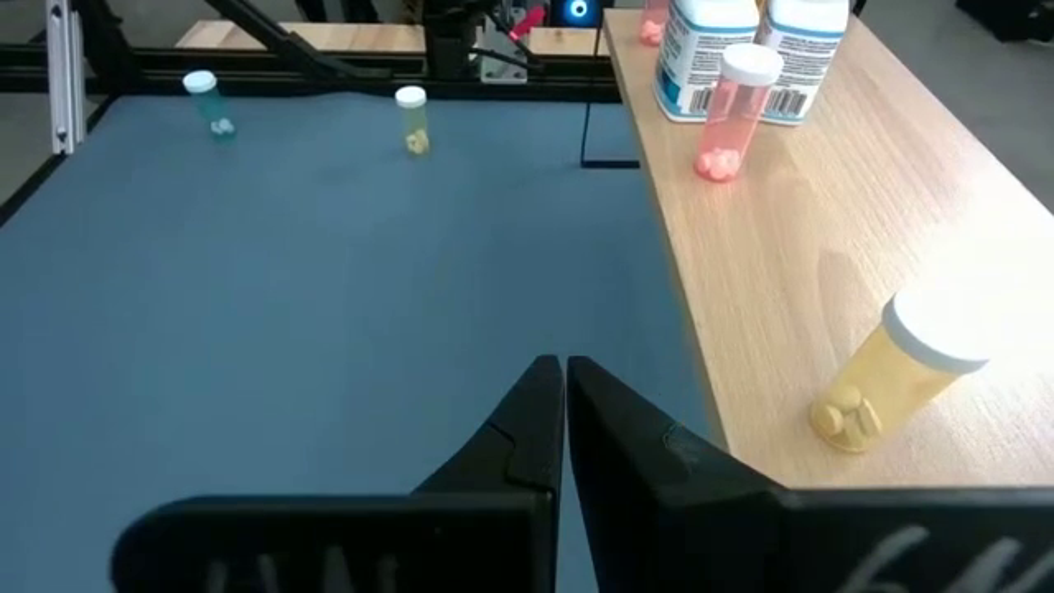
> To keep a napkin apart from the pink bottle seen at (751,63), which side of the photo, right or left, should it be placed on?
Left
> If the camera were focused on the pink bottle seen at (751,63), would switching to the round white cap seen at (412,96) mean focusing farther away?
Yes
> In the camera image, which way does the gripper travel when it goes straight from the round white cap seen at (412,96) over to the pink bottle seen at (751,63): right or left?
Right
